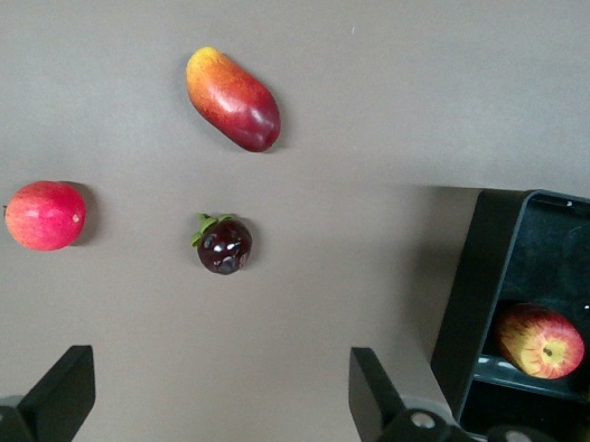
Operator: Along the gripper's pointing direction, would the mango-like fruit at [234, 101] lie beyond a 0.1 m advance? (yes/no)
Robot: yes
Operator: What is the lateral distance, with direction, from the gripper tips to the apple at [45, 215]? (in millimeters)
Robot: 200 mm left
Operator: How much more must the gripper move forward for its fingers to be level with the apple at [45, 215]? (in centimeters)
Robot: around 28 cm
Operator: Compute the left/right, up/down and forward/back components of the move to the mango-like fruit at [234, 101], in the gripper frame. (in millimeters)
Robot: 4 mm left, 141 mm up, 272 mm forward
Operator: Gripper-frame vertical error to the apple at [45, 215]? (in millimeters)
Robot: 28 mm up
